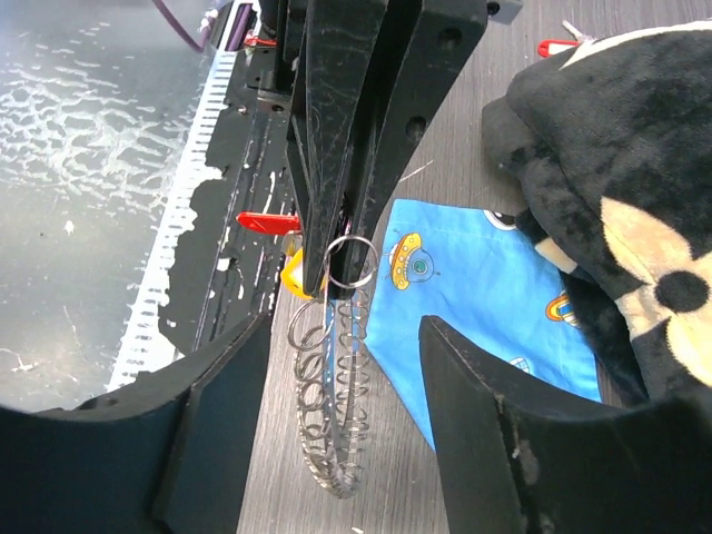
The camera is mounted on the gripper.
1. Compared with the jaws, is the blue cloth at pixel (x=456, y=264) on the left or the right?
Right
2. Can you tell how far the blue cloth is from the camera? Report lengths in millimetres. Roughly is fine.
389 mm
